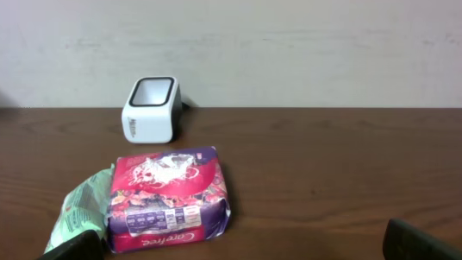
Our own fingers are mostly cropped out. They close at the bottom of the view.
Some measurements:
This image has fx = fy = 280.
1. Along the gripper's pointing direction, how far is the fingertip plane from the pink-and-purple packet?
15.8cm
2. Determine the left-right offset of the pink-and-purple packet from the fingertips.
6.9cm to the left
